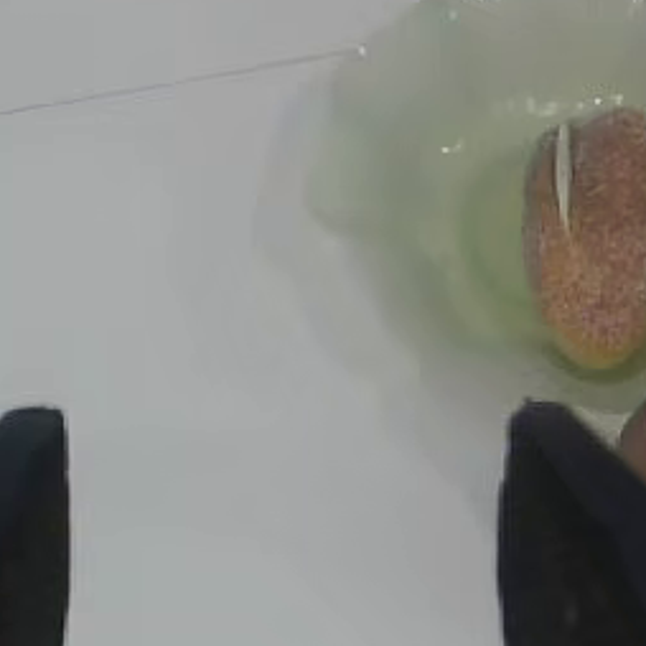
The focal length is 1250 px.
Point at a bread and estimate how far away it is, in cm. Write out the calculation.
Pixel: (604, 268)
Edges: (607, 113), (607, 367)
Apparent span = 367 - 113 = 254 px
Physical span: about 10.0 cm
Depth = focal length * physical span / apparent span = 1250 * 10.0 / 254 = 49.2 cm
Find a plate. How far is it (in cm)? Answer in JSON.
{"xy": [520, 52], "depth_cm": 56.4}
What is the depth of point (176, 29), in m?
0.65
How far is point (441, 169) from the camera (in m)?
0.55
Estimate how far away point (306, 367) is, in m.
0.51
